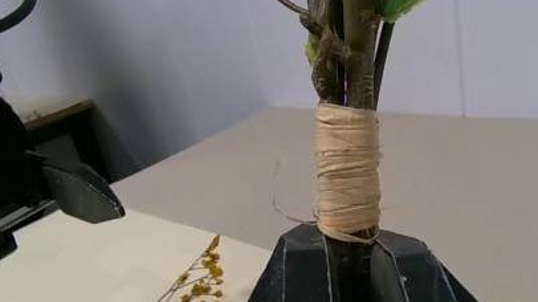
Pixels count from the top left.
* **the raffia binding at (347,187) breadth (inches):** 0.4
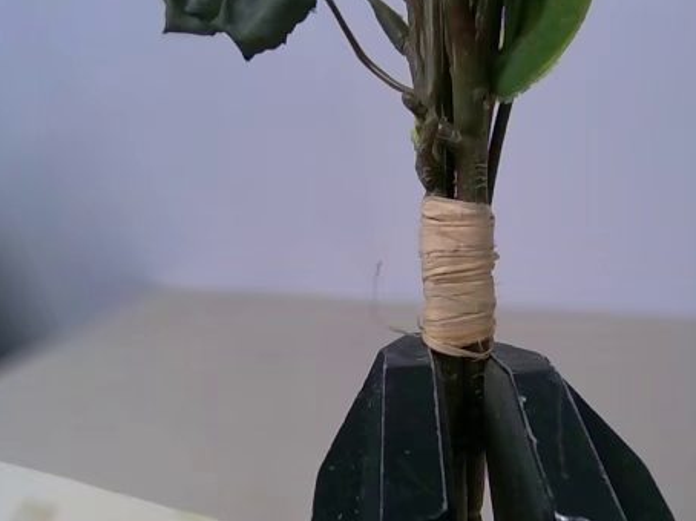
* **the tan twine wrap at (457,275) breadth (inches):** 0.4
